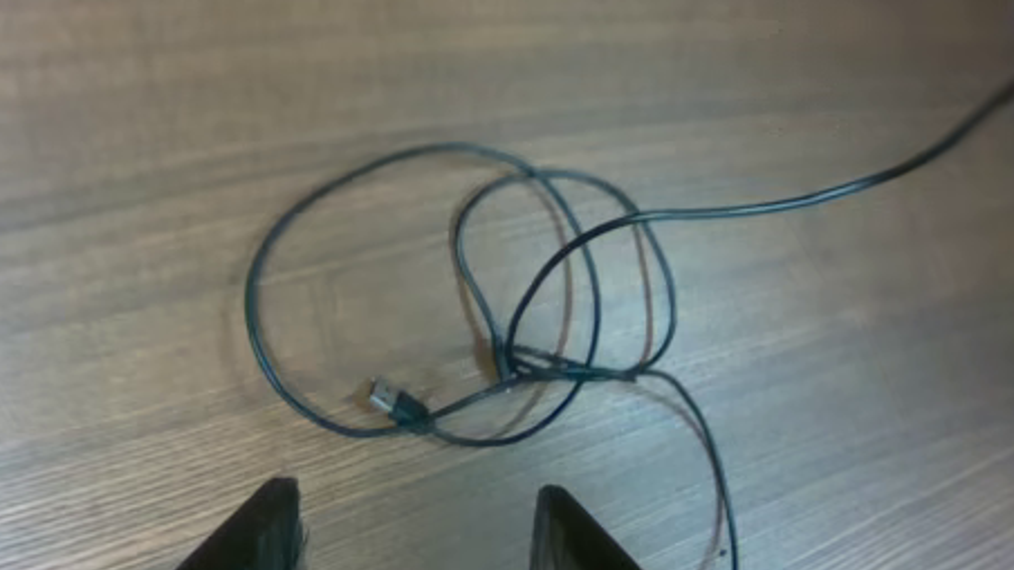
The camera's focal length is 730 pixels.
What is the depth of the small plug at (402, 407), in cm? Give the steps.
Real size ≈ 3.0 cm
Opposite edges: (370, 389), (424, 421)
Size in pixels = √((424 − 370)² + (421 − 389)²) = 63 px
Distance = focal length × real size ÷ size in pixels = 730 × 3.0 ÷ 63 = 34.8 cm
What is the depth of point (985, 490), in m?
0.51
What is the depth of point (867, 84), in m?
0.53
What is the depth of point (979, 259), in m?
0.55
